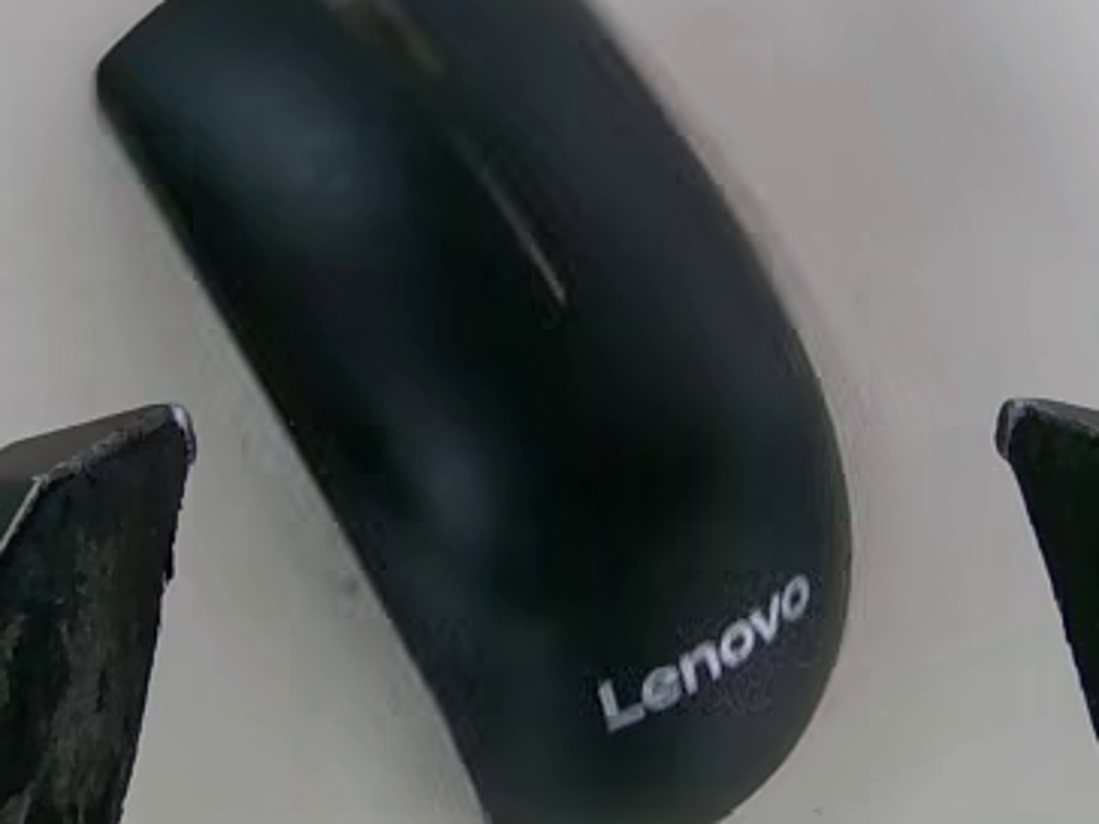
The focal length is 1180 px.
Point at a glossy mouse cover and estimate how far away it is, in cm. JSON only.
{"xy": [499, 303], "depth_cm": 11.5}
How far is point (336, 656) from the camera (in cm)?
11.9
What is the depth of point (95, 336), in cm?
12.5
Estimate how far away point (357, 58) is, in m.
0.121
